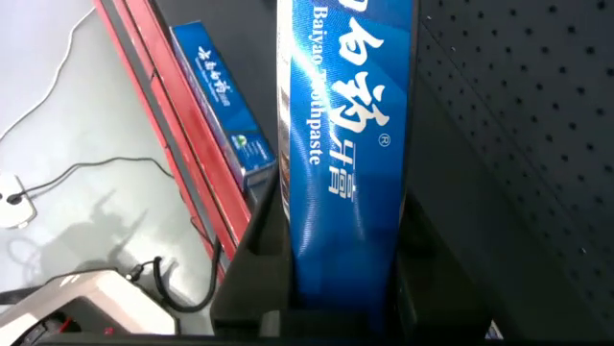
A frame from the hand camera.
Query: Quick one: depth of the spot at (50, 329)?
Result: 83.9 centimetres.
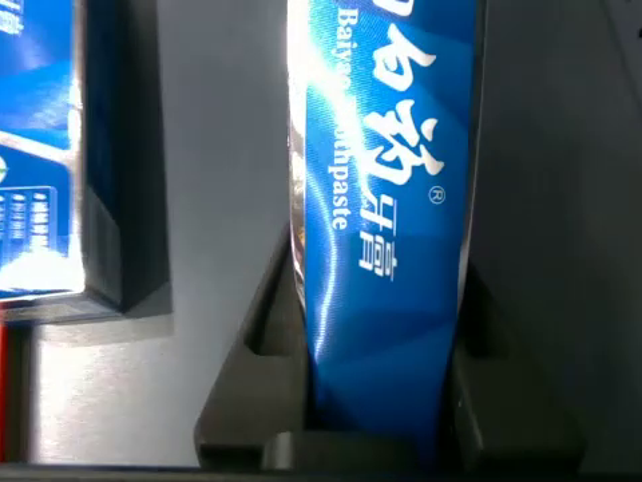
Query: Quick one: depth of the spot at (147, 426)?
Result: 14.7 centimetres.
